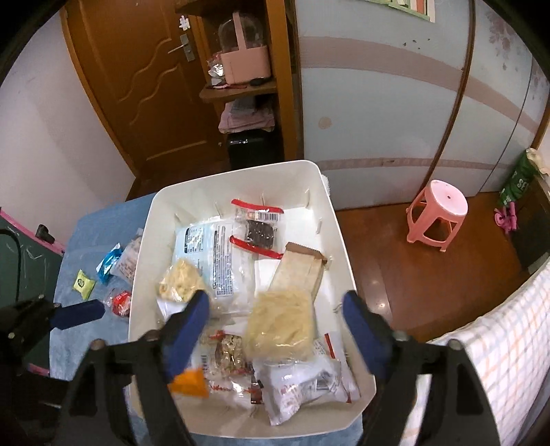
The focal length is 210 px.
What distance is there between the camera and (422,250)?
3.158 feet

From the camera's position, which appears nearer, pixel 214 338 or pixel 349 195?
pixel 214 338

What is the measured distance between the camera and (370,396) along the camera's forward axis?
0.415 feet

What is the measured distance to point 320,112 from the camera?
64.1cm

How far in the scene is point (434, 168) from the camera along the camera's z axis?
2.876 feet

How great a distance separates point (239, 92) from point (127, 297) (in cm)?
69.9

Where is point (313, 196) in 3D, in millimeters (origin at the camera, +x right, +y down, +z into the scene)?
(55, -59, 302)

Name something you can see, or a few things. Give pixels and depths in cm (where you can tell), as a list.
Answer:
- checked cloth (498, 343)
- pink stool (438, 213): 76.9 cm
- white wrapper (303, 384): 15.3 cm
- pale noodle pack (280, 323): 19.5 cm
- white bin (240, 178): 28.6 cm
- wooden door (137, 86): 85.4 cm

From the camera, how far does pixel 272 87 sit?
595mm

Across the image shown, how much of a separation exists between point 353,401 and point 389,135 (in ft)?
3.03

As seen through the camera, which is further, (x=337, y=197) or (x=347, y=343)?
(x=337, y=197)

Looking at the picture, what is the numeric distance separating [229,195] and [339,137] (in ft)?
2.07

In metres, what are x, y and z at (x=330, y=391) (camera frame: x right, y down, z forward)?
(0.052, 0.148, 0.155)

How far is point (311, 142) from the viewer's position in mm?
758

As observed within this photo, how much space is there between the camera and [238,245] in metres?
0.28

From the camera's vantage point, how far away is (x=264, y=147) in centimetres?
98.7

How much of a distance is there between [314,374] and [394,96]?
0.87 m

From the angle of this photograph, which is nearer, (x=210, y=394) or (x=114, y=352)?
(x=114, y=352)
